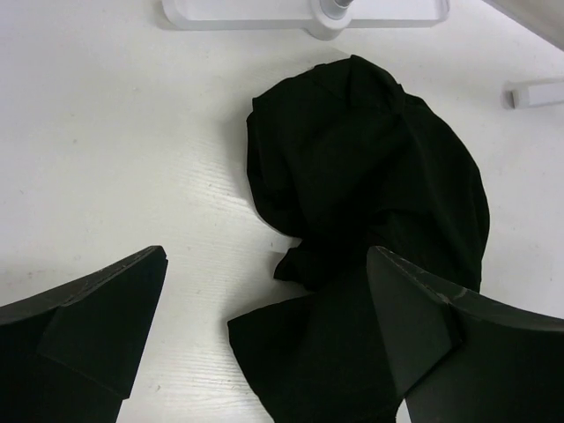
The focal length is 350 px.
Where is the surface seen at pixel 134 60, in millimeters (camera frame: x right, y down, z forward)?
(-144, -150, 329)

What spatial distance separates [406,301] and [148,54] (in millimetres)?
339

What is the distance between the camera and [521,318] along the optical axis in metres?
0.071

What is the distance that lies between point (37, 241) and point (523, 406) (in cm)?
35.1

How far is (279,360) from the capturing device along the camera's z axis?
32.1 centimetres

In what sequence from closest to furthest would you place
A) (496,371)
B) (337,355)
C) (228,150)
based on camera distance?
(496,371) → (337,355) → (228,150)

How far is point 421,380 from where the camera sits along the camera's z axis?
3.74 inches

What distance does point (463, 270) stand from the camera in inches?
13.75

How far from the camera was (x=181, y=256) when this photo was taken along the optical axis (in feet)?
1.128

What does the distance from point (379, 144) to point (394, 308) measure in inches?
9.77

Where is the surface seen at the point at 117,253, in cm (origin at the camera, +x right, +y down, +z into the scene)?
(-15.7, 3.5, 32.2)

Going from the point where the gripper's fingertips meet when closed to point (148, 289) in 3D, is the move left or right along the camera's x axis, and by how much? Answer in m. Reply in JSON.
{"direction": "left", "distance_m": 0.045}

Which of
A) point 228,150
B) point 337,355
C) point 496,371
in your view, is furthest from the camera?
point 228,150

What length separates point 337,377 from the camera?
1.012 feet

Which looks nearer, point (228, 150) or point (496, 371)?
point (496, 371)

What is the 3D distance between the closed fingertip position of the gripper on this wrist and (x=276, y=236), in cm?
23.2

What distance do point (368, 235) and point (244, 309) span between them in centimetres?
15.4

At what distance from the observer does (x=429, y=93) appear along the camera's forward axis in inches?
18.41

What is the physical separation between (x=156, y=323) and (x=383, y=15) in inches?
17.22

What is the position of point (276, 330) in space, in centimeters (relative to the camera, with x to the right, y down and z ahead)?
(-0.8, 10.8, 32.8)

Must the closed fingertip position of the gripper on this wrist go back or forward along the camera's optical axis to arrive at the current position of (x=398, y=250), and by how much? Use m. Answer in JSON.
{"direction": "forward", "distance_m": 0.162}

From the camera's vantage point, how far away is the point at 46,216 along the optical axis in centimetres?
30.1

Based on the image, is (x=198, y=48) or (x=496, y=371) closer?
(x=496, y=371)

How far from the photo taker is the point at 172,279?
1.117 feet

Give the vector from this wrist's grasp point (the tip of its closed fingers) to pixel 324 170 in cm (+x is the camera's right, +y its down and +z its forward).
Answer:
(4.4, -5.9, 17.5)

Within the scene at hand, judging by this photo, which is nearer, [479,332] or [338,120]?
[479,332]

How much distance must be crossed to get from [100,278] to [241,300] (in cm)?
27.3
